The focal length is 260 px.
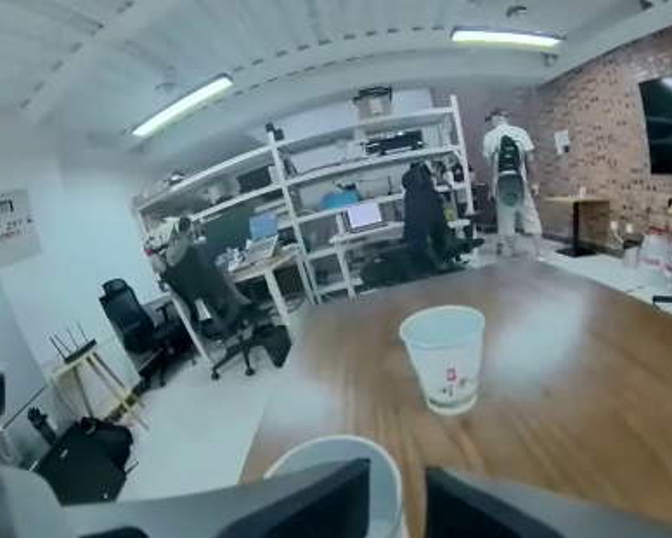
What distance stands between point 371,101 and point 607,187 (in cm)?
281.9

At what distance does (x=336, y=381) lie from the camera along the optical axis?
32.2 centimetres

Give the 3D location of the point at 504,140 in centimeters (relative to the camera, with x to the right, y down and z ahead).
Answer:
(167.8, -145.4, 234.0)

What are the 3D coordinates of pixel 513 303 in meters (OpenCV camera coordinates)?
(0.297, 0.049, 0.371)

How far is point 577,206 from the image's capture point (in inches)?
91.61

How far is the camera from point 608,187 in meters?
2.00

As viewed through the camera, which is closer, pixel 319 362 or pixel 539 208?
pixel 319 362

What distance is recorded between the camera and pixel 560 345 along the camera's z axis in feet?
0.77

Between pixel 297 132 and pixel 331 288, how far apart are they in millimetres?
3976

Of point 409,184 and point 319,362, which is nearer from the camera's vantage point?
point 319,362

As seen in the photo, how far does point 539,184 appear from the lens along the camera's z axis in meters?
3.31

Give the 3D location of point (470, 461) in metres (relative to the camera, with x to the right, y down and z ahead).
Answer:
(0.100, 0.149, 0.148)

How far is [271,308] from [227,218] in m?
1.01

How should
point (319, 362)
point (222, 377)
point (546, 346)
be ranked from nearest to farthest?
point (546, 346) → point (319, 362) → point (222, 377)

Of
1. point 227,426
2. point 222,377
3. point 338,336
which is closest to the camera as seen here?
point 338,336

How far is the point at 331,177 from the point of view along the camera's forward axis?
305.7cm

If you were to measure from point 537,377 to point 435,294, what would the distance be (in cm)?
31.0

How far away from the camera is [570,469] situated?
0.10 m

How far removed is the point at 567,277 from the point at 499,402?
39.2cm

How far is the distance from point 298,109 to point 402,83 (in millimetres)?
1312

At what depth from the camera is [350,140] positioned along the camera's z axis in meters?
3.04

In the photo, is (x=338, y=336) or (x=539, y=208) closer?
(x=338, y=336)

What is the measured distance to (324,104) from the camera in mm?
3291
